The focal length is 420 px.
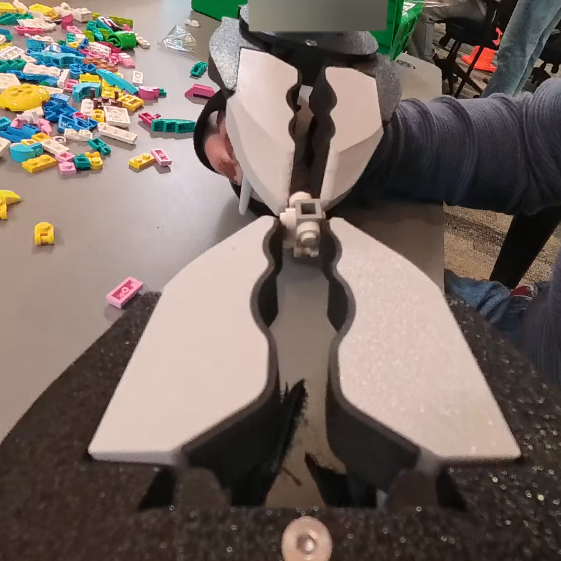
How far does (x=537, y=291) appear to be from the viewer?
35.9 centimetres

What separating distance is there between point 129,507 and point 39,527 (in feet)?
0.036

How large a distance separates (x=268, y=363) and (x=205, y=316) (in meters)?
0.019

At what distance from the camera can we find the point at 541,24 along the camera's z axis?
2024mm

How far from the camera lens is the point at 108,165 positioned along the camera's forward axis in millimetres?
273

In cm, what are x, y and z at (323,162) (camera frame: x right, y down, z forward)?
(1.6, -4.3, 14.8)

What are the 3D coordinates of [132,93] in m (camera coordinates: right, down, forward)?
(-0.119, -0.154, 0.340)

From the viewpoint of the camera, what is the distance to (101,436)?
69 millimetres

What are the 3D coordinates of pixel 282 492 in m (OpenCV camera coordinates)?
(0.002, 0.077, 0.160)

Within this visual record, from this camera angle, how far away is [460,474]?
0.062 m

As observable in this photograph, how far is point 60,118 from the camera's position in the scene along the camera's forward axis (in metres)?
0.288

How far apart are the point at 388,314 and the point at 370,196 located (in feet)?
0.818

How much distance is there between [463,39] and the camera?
283.8 cm

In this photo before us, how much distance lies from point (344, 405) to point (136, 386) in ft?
0.119

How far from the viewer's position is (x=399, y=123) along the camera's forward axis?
11.75 inches

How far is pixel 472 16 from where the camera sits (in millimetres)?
2636
